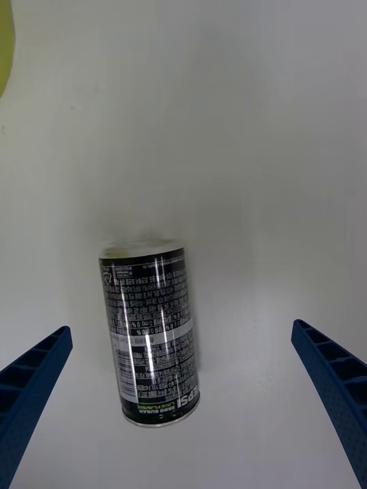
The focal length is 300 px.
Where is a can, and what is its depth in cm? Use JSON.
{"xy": [151, 332], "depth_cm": 16.6}
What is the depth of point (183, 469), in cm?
23.2
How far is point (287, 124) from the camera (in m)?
0.190
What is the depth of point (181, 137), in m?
0.202
